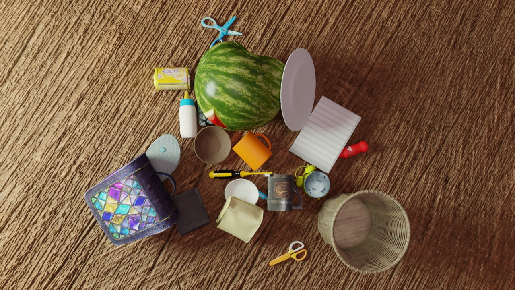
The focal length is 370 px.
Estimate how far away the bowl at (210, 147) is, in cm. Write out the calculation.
Edges: (212, 125), (212, 164)
Actual span ≈ 11.8 cm
Span in pixels = 164 - 125 = 39 px
Depth = focal length * actual span / span in pixels = 370 * 11.8 / 39 = 111.9 cm
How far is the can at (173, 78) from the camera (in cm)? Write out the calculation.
Edges: (153, 78), (189, 78)
Actual span ≈ 10.9 cm
Span in pixels = 189 - 153 = 36 px
Depth = focal length * actual span / span in pixels = 370 * 10.9 / 36 = 112.0 cm
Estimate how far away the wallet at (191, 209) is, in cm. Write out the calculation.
Edges: (181, 193), (195, 229)
Actual span ≈ 11.9 cm
Span in pixels = sqrt((195 - 181)^2 + (229 - 193)^2) = 39 px
Depth = focal length * actual span / span in pixels = 370 * 11.9 / 39 = 112.9 cm
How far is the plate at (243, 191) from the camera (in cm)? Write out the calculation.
Edges: (224, 191), (258, 191)
Actual span ≈ 10.5 cm
Span in pixels = 258 - 224 = 34 px
Depth = focal length * actual span / span in pixels = 370 * 10.5 / 34 = 114.3 cm
